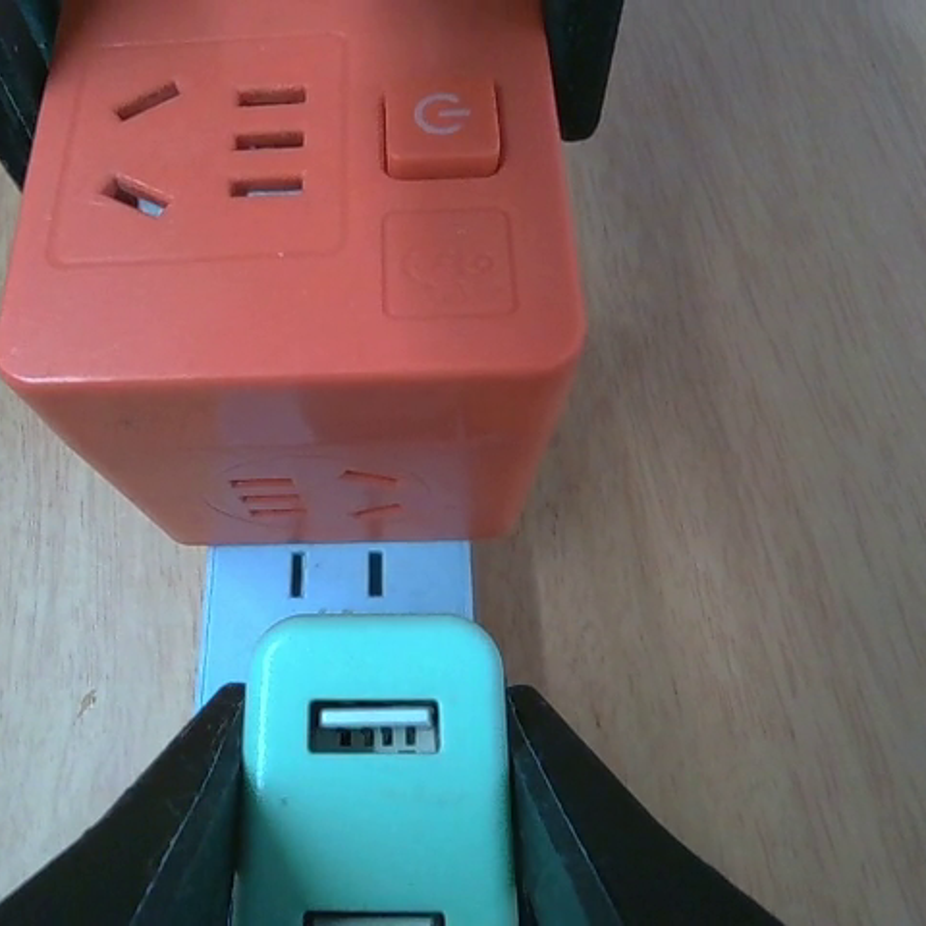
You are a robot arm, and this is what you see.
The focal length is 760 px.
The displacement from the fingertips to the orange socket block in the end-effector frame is 0 inches to the left, 2 inches up and 0 inches forward.
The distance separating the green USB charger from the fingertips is 1 inch.
